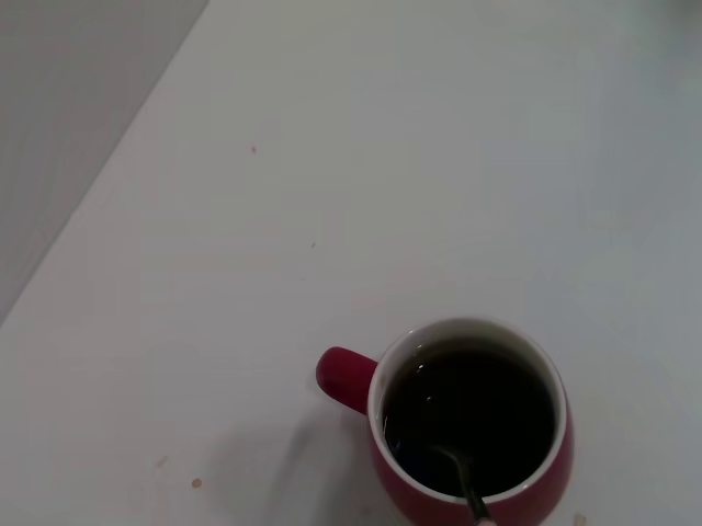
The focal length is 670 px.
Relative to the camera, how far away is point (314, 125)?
1.570 feet

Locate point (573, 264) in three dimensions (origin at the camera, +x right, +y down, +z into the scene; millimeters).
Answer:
(132, -1, 387)

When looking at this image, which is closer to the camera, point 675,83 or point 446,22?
point 675,83

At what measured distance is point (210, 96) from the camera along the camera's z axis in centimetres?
51.3

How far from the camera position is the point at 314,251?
1.403ft

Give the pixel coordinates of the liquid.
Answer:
(483, 407)

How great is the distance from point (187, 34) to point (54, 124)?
0.524 ft

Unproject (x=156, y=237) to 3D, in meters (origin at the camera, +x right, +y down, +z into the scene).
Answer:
(-0.129, -0.020, 0.460)

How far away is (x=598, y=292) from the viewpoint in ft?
1.234

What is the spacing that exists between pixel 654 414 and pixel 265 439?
0.671 feet

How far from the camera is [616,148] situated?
1.370ft

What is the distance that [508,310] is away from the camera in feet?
1.252

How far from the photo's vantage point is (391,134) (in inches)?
18.11

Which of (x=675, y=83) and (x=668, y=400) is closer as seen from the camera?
(x=668, y=400)

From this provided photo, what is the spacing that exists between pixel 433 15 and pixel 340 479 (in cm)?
34.3

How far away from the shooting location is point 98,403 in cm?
40.8

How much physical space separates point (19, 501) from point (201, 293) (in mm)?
157

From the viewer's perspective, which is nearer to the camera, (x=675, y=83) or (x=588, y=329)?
(x=588, y=329)
